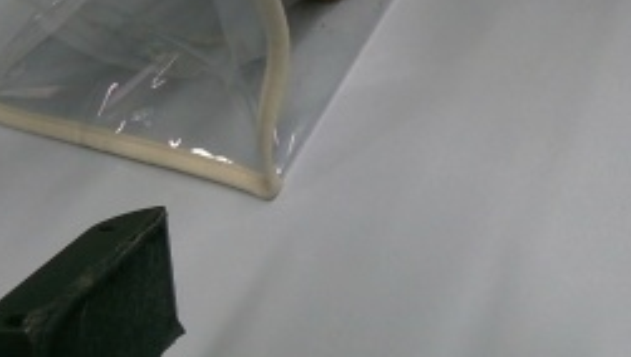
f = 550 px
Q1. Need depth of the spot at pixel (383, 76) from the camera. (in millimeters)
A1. 303 mm

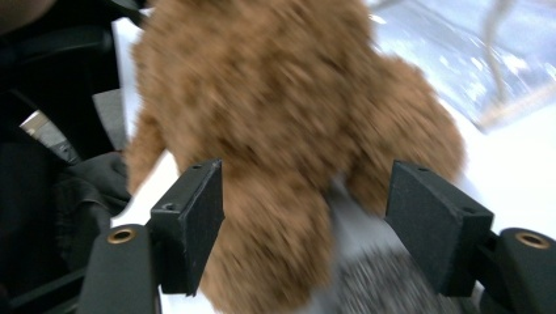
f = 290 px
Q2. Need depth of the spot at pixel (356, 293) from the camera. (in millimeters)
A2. 170 mm

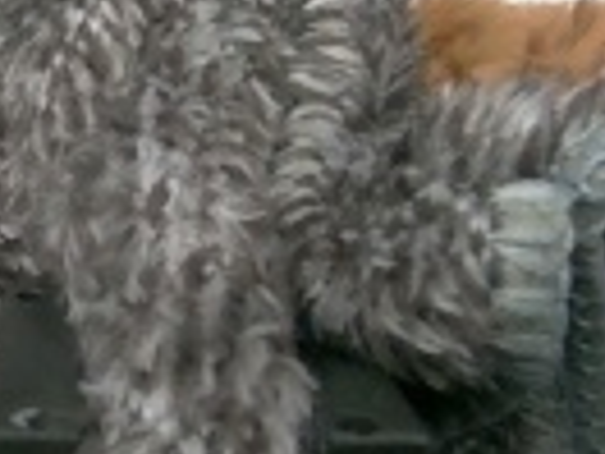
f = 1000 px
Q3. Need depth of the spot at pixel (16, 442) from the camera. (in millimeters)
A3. 72 mm

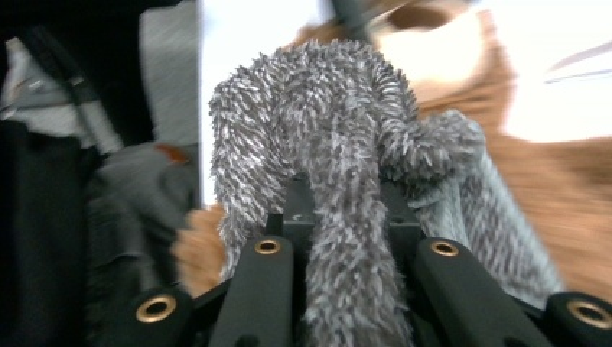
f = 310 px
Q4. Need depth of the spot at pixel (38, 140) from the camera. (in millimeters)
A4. 256 mm

